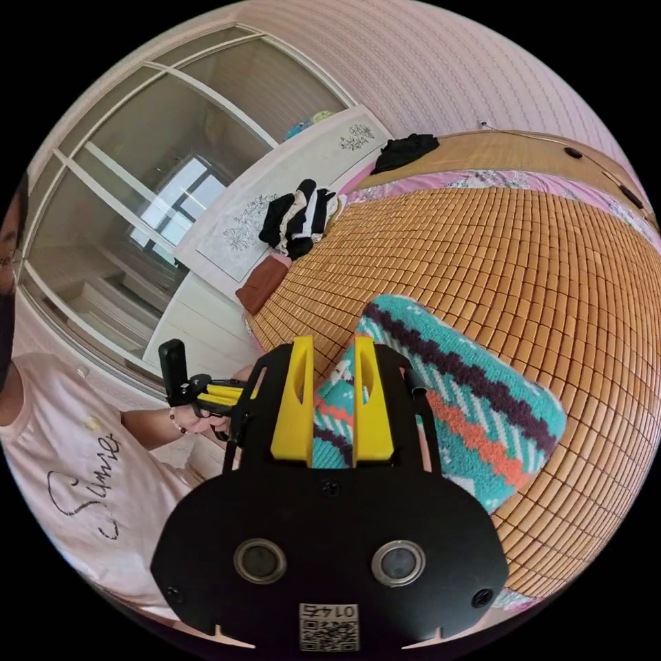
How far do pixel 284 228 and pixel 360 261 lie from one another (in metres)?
0.550

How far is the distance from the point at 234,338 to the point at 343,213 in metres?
1.202

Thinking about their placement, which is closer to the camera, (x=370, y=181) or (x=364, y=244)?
(x=364, y=244)

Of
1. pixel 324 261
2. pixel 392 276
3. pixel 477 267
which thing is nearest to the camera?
pixel 477 267

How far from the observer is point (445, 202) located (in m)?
0.524

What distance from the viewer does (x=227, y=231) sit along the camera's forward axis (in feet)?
3.291

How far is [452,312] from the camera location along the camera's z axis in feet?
1.162

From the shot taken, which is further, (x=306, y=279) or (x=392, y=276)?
(x=306, y=279)

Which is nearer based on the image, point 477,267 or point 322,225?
point 477,267

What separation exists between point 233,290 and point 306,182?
0.805 meters

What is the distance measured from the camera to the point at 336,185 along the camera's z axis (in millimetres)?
1188

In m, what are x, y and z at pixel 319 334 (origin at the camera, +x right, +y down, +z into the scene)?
(-0.039, -0.010, 0.581)

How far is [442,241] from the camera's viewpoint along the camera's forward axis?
1.507 feet

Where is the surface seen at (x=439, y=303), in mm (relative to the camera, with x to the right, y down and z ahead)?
(238, -78, 385)

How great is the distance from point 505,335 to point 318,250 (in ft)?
2.832

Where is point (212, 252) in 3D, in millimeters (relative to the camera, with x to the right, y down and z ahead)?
(-753, -541, 1013)

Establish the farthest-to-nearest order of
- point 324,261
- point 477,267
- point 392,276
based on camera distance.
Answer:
point 324,261, point 392,276, point 477,267

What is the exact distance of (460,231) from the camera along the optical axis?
1.421ft

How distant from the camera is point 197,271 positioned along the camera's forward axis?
1019mm

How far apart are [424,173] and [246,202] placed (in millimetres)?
1058

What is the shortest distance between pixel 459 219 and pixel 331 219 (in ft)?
2.383

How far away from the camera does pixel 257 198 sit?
999 millimetres

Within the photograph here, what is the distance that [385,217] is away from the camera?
2.314 feet
